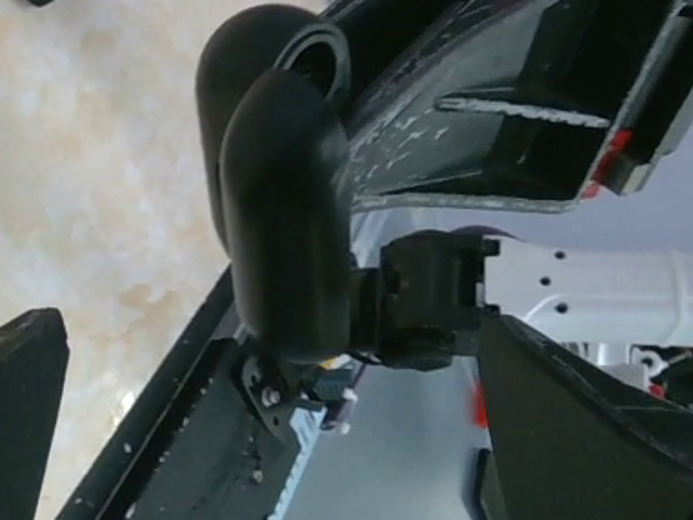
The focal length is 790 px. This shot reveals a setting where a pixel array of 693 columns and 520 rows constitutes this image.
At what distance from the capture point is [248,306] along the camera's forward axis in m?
0.142

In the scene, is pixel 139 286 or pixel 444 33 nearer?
pixel 444 33

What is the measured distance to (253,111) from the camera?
0.406 ft

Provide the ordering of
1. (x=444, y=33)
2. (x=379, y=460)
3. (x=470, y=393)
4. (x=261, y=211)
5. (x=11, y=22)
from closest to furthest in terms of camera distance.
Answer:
(x=261, y=211) → (x=444, y=33) → (x=11, y=22) → (x=379, y=460) → (x=470, y=393)

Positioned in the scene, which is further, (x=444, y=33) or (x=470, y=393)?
(x=470, y=393)

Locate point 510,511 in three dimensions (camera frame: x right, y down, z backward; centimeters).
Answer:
(2.6, 4.1, -13.3)

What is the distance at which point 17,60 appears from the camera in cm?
37.6

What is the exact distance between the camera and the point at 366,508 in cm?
68.4

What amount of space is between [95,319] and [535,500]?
335 millimetres

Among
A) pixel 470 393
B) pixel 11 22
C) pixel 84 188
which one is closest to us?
pixel 11 22

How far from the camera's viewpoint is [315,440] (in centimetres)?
61.2

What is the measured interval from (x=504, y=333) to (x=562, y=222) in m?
0.740

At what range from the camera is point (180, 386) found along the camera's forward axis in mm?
479

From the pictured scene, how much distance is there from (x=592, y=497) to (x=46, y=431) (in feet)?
0.296

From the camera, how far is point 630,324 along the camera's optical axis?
50.0 cm

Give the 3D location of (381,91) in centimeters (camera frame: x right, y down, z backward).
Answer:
(0.6, -3.3, -15.5)

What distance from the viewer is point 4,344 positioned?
119 mm

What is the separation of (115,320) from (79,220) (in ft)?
0.196

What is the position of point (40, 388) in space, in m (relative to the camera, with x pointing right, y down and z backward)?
(-0.053, 0.022, -0.131)

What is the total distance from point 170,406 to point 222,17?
27.5cm

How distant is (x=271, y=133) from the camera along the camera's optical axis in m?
0.122

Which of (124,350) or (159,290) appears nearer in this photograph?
(124,350)

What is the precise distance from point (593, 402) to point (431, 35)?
8.6 centimetres
